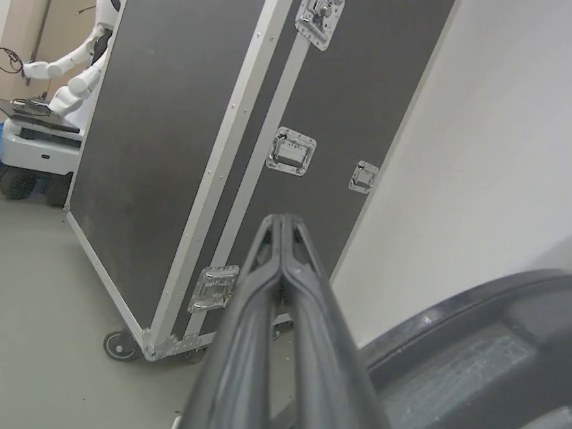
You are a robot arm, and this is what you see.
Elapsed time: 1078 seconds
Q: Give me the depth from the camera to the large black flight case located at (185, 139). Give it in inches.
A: 29.4
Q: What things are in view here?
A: Gripper fingers, a dark wheeled case, metal latches, a white robot, a curved dark grey object, floor and wall.
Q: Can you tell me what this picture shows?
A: A gripper's two grey fingers point toward a big dark wheeled case with metal edges and latches, standing on a grey floor beside a white wall, with a white robot partly visible behind it.
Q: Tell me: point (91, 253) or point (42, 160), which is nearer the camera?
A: point (91, 253)
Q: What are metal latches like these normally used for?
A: They are used to hold a case securely closed.
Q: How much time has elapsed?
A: The elapsed time is 1078 seconds.
